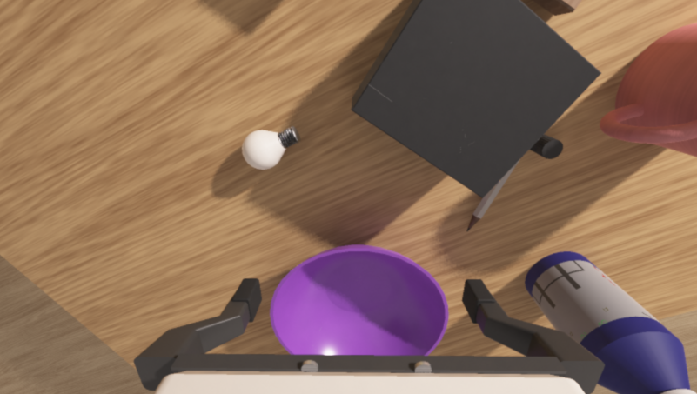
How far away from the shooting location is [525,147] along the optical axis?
195mm

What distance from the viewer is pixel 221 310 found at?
34.8cm

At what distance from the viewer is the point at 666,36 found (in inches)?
8.57

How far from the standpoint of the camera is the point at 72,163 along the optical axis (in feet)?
0.895

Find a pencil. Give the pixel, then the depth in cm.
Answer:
(488, 200), 27.1 cm

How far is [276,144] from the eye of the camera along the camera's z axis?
23.6 cm

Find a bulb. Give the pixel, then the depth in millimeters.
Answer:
(268, 147), 234 millimeters

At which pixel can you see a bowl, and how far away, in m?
(358, 304), 0.334 m

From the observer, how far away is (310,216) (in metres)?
0.291

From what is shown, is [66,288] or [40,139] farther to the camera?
[66,288]

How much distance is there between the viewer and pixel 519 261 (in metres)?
0.310

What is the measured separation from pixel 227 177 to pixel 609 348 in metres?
0.335

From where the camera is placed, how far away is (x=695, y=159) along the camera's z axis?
0.260 metres

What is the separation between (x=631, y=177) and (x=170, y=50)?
0.404m

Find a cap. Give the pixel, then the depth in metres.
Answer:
[547,147], 0.235 metres

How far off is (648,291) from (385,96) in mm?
369

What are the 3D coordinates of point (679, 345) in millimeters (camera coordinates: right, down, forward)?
(236, 106, 215)

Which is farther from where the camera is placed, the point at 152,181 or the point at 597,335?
the point at 152,181

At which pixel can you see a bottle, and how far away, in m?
(613, 331), 0.224 m

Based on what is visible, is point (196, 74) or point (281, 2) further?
point (196, 74)

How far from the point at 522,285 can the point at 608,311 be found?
8.9cm

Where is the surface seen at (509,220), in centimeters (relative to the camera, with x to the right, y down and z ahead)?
(15.5, 2.3, 28.9)

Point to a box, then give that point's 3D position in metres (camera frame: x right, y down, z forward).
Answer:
[472, 83], at (0.073, -0.068, 0.179)
